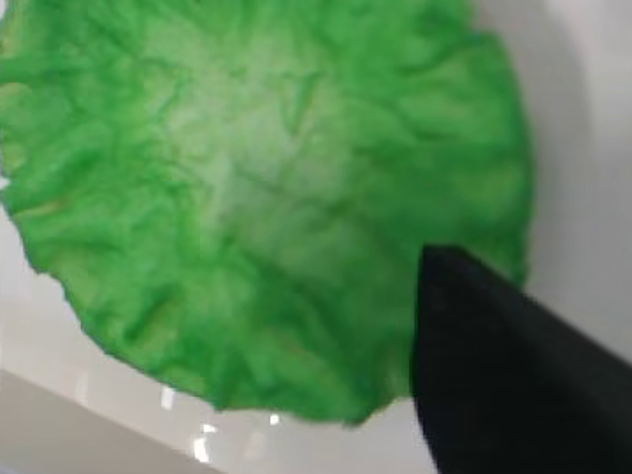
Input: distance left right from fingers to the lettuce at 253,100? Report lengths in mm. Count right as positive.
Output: 11
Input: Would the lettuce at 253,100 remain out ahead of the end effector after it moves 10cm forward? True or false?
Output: False
